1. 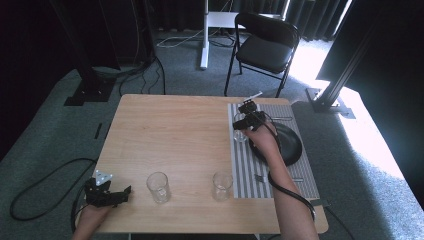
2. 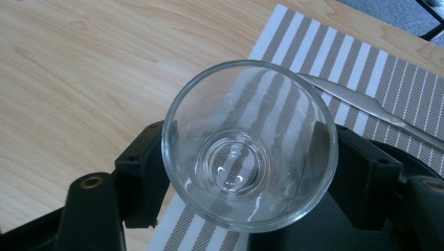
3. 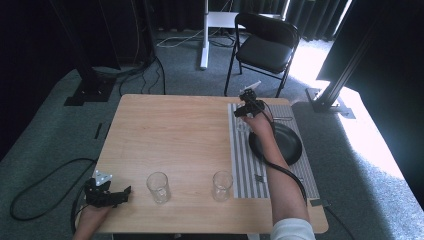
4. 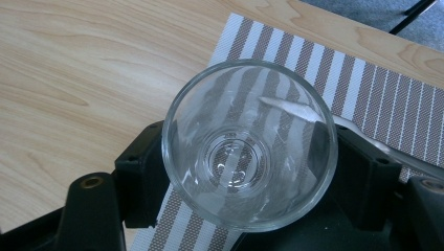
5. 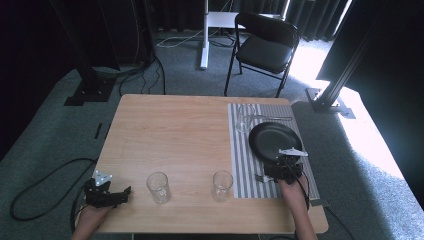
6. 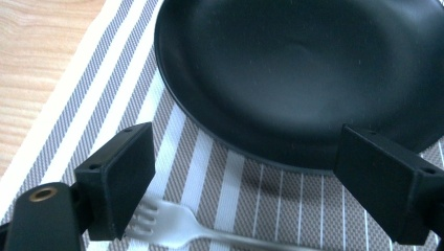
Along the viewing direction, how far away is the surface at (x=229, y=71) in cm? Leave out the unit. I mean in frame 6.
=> 16.9
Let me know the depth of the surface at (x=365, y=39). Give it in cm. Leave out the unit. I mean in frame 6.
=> 17.8
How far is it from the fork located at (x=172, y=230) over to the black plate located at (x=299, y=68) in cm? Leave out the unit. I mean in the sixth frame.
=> 14.0
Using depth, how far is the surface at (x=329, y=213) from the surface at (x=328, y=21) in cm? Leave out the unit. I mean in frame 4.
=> 19.6
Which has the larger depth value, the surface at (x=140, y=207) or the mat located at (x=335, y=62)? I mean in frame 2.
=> mat located at (x=335, y=62)
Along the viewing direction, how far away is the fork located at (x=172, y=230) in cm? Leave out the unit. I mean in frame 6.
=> 12.8
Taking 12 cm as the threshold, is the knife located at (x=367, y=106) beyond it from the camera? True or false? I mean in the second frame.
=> true
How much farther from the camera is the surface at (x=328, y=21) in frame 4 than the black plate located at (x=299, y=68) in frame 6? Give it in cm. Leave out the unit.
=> 7.4
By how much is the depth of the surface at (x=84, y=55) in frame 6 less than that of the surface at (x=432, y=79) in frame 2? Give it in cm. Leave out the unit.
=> 8.6
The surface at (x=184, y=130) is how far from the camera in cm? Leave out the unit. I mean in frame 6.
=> 15.6
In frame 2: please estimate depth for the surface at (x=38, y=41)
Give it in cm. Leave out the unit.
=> 25.2
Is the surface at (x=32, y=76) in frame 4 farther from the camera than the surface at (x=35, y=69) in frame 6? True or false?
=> true
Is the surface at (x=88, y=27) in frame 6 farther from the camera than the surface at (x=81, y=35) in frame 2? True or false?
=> false
